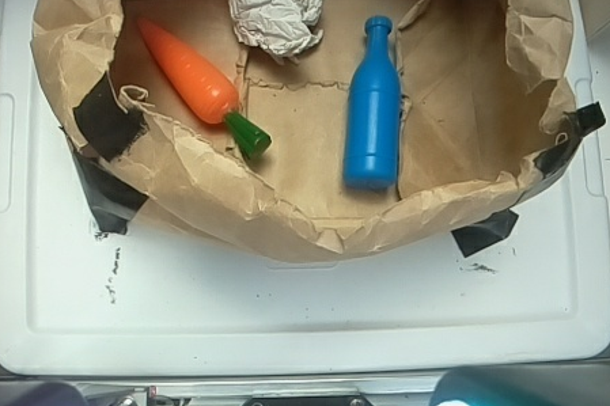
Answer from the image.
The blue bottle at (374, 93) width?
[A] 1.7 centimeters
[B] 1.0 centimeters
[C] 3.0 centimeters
C
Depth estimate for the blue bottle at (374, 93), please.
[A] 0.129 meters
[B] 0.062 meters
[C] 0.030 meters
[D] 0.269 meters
D
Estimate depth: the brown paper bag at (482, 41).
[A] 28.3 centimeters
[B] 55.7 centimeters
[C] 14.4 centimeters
A
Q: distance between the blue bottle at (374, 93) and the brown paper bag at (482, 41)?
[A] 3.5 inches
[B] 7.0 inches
A
